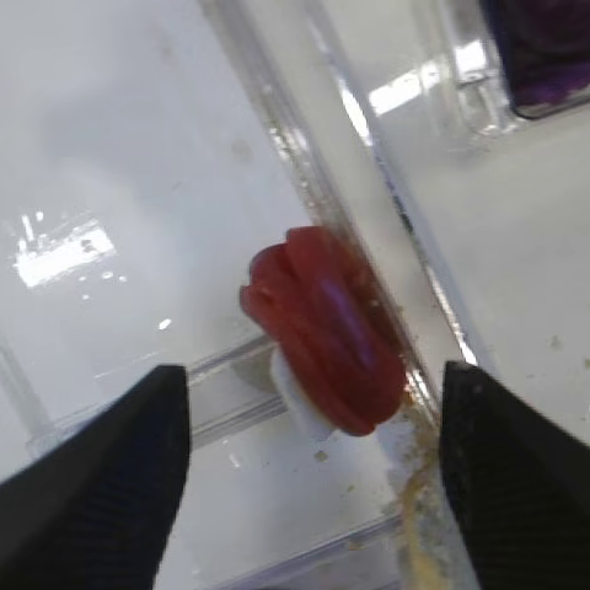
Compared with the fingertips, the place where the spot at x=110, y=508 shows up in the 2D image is lower.
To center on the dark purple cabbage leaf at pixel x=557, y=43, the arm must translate right.
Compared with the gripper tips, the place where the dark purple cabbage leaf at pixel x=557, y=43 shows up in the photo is higher.
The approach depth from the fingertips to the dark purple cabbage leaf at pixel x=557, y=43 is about 0.145 meters.
